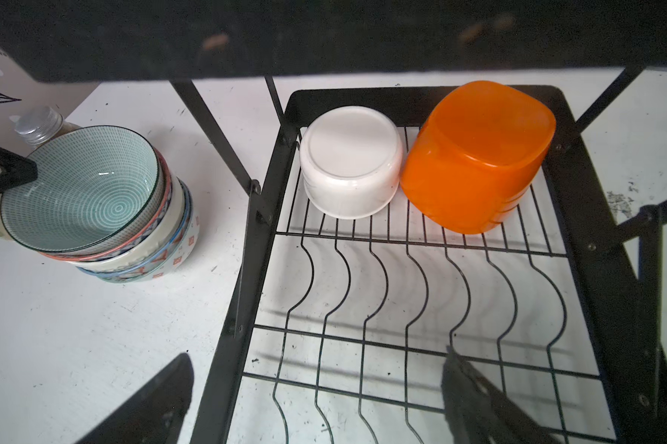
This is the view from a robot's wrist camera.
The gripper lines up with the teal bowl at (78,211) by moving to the left.
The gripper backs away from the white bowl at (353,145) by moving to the left.
